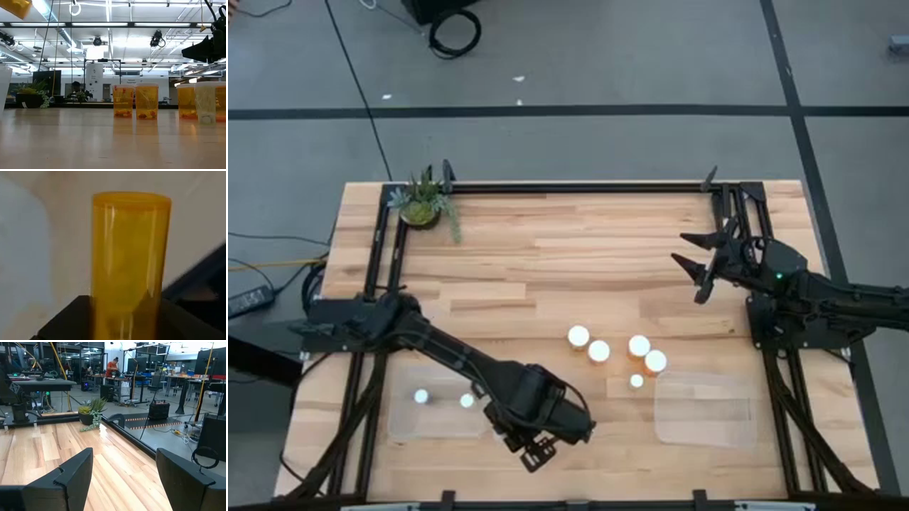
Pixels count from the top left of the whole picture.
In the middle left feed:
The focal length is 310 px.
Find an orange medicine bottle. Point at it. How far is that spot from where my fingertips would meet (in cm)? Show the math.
Where the fingertips would meet: pixel (124, 312), depth ≈ 11.0 cm
Orange medicine bottle: pixel (129, 274), depth ≈ 8.5 cm
Forward = object depth - fingertip depth = 8.5 - 11.0 = -2.5 cm
Right of the fingertips ≈ -0.1 cm
Down from the fingertips ≈ -1.5 cm
Distance = sqrt(forward^2 + right^2 + down^2) = sqrt((-2.5)^2 + (-0.1)^2 + (-1.5)^2) = 2.9 cm
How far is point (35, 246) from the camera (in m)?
0.254
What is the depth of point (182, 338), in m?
0.075
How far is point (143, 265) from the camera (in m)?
0.085
